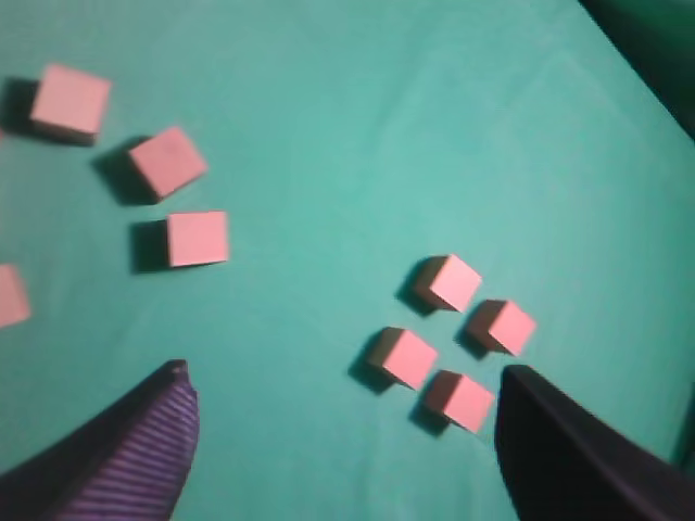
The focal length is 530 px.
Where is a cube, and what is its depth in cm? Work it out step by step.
Location: (8, 295)
Edges: (15, 267), (15, 322)
Size in the image = 322 - 267 = 55 px
Actual size: about 3.1 cm
Depth = focal length * actual size / size in the image = 530 * 3.1 / 55 = 29.9 cm
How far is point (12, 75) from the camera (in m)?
0.31
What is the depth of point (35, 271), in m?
0.30
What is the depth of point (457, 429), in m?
0.39
